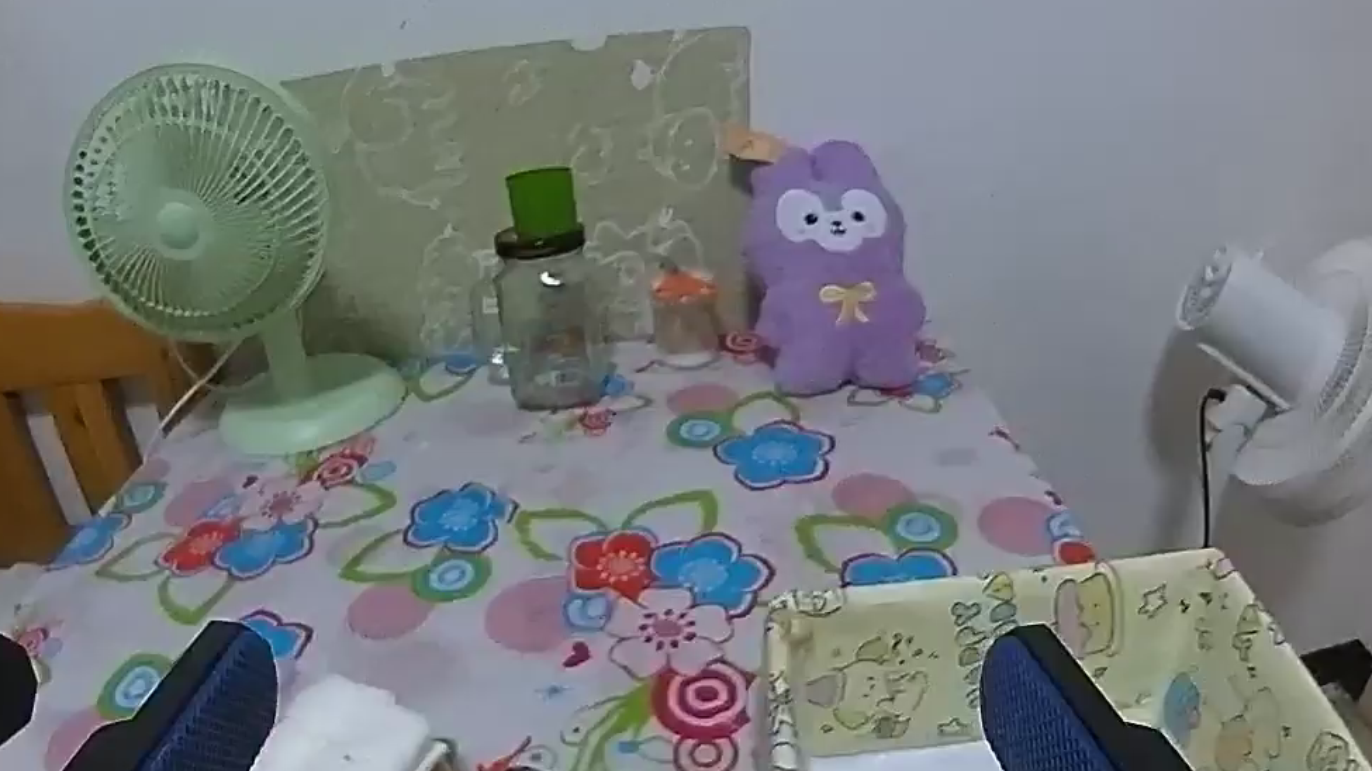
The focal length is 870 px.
Would it be false to say the white floor fan is to the right of the purple plush from the camera's view?
A: no
B: yes

A

If you removed whichever of the purple plush or the white floor fan is further left in the image, which would remain?
A: the white floor fan
B: the purple plush

A

